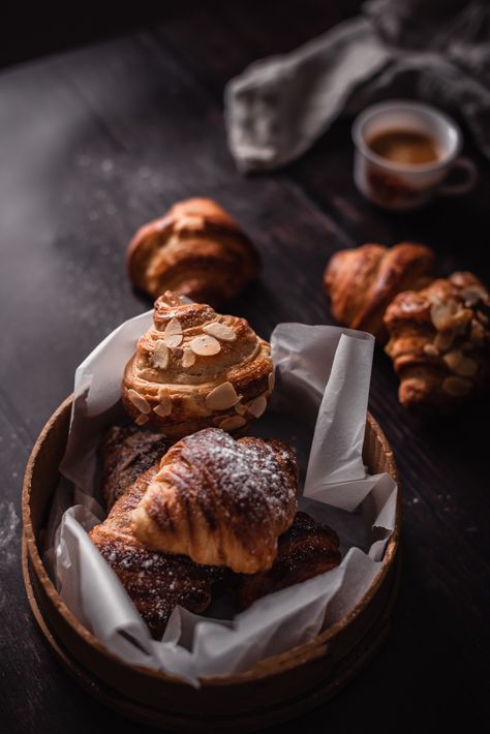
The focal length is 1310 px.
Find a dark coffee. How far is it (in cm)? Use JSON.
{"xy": [404, 147], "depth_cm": 109.3}
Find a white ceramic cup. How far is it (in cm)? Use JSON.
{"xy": [408, 175], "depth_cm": 104.8}
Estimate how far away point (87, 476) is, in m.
0.819
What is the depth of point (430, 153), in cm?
109.1
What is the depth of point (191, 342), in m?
0.774
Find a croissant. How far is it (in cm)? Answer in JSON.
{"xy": [149, 564], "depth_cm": 72.3}
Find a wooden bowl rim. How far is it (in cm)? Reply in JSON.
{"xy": [257, 668], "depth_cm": 68.3}
